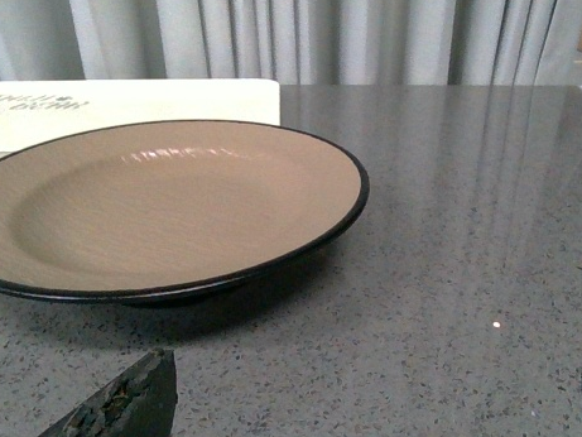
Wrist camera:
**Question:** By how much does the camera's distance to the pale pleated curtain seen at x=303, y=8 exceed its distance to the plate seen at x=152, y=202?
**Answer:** Roughly 332 mm farther from the camera.

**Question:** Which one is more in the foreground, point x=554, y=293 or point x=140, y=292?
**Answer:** Pretty sure it's point x=140, y=292.

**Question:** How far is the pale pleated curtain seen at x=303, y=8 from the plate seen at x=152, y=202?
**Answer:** It's about 433 mm.

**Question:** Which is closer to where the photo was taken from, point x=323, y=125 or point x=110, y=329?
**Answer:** Pretty sure it's point x=110, y=329.

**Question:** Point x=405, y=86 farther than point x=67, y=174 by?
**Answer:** Point x=405, y=86 is 365 mm farther back.

